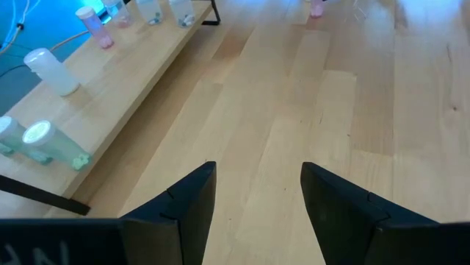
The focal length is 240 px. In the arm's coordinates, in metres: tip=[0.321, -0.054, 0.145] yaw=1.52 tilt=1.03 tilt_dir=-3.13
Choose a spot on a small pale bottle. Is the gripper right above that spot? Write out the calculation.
Small pale bottle: at (85, 13)
Spot straight below the gripper: (266, 253)
Gap right in the image ~ -0.246 m
Gap up in the image ~ 0.313 m
Image right, in the arm's axes = (cos(yaw), sin(yaw)) = (cos(1.52), sin(1.52)) = (0.051, 0.999)
Image up, in the arm's axes = (-sin(yaw), cos(yaw)) = (-0.999, 0.051)
Move = gap right * image right + gap up * image up = -0.246 * (0.051, 0.999) + 0.313 * (-0.999, 0.051) = (-0.325, -0.230) m
Target = tip + move = (0.321, -0.054) + (-0.325, -0.230) = (-0.004, -0.284) m
Length of the move = sqrt((-0.325)**2 + (-0.230)**2) = 0.398 m
Lined up (within 0.02 m)? 0.398 >= 0.02, so no
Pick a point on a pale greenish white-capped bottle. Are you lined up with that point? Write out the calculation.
Pale greenish white-capped bottle: at (42, 137)
Spot straight below the gripper: (266, 253)
Gap right in the image ~ -0.199 m
Gap up in the image ~ 0.082 m
Image right, in the arm's axes = (cos(yaw), sin(yaw)) = (cos(1.52), sin(1.52)) = (0.051, 0.999)
Image up, in the arm's axes = (-sin(yaw), cos(yaw)) = (-0.999, 0.051)
Move = gap right * image right + gap up * image up = -0.199 * (0.051, 0.999) + 0.082 * (-0.999, 0.051) = (-0.092, -0.195) m
Target = tip + move = (0.321, -0.054) + (-0.092, -0.195) = (0.229, -0.249) m
Length of the move = sqrt((-0.092)**2 + (-0.195)**2) = 0.216 m
Lined up (within 0.02 m)? 0.216 >= 0.02, so no
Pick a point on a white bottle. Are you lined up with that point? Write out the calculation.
White bottle: at (41, 62)
Spot straight below the gripper: (266, 253)
Gap right in the image ~ -0.279 m
Gap up in the image ~ 0.217 m
Image right, in the arm's axes = (cos(yaw), sin(yaw)) = (cos(1.52), sin(1.52)) = (0.051, 0.999)
Image up, in the arm's axes = (-sin(yaw), cos(yaw)) = (-0.999, 0.051)
Move = gap right * image right + gap up * image up = -0.279 * (0.051, 0.999) + 0.217 * (-0.999, 0.051) = (-0.231, -0.268) m
Target = tip + move = (0.321, -0.054) + (-0.231, -0.268) = (0.090, -0.322) m
Length of the move = sqrt((-0.231)**2 + (-0.268)**2) = 0.354 m
Lined up (within 0.02 m)? 0.354 >= 0.02, so no
